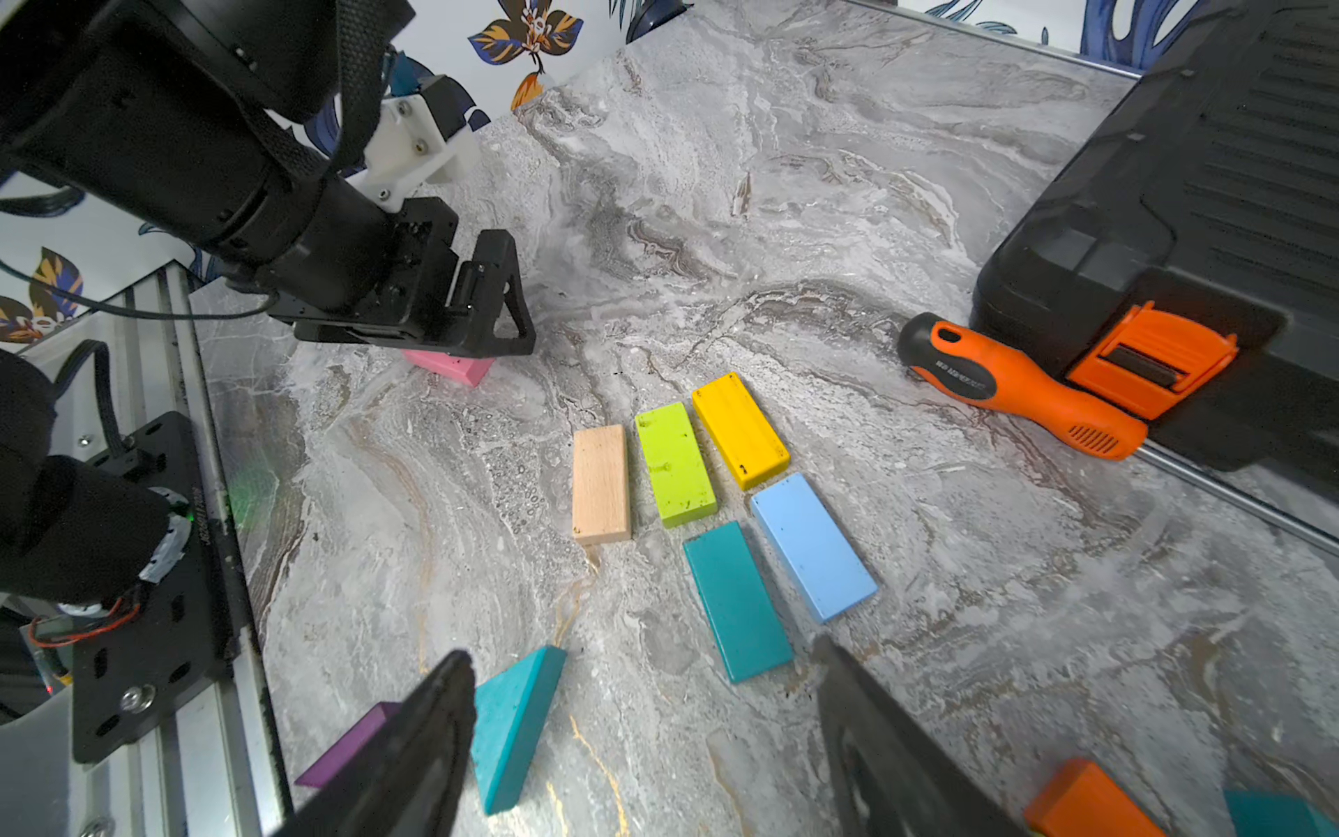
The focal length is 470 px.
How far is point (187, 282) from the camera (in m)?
0.424
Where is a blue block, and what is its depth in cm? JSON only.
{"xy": [802, 530], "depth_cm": 22.3}
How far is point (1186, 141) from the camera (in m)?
0.223
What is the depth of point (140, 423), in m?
0.336
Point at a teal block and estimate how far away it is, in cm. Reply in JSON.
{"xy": [513, 699], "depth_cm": 19.0}
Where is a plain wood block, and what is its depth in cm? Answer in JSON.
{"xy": [602, 515], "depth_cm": 24.1}
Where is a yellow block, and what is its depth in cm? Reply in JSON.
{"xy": [746, 440], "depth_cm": 25.1}
